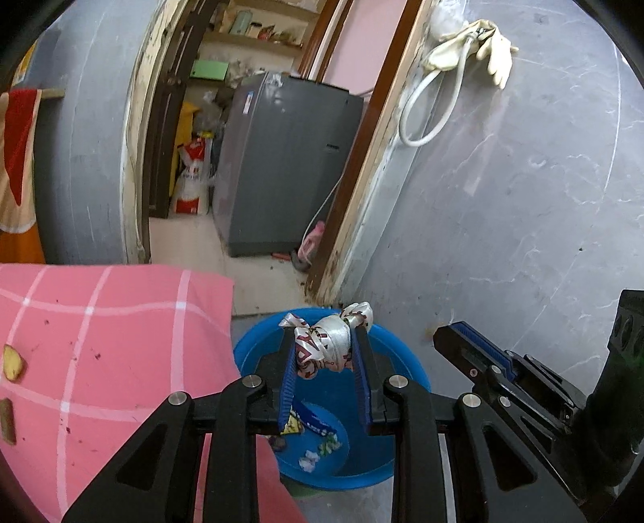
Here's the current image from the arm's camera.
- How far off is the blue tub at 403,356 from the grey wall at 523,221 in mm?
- roughly 446 mm
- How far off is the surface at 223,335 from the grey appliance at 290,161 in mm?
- roughly 898 mm
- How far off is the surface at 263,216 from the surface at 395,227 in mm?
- roughly 572 mm
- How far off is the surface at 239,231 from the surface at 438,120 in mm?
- roughly 899 mm
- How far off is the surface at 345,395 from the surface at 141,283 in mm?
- roughly 408 mm
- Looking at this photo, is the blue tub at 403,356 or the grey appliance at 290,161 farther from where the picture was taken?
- the grey appliance
